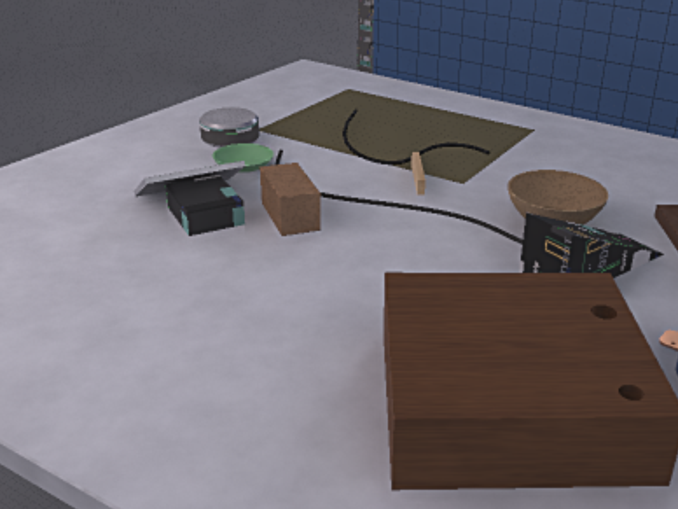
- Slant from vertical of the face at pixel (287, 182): 90°
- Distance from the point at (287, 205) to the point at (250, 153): 24.4 cm
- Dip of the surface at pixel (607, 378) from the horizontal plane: 0°
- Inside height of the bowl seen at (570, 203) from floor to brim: 3.9 cm
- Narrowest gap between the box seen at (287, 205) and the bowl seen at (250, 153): 8.1 cm
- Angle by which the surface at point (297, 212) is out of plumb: 0°
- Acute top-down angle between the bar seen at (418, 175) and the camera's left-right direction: 90°
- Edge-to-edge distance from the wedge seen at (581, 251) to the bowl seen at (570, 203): 1.4 cm
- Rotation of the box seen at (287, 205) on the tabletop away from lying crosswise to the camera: 71°
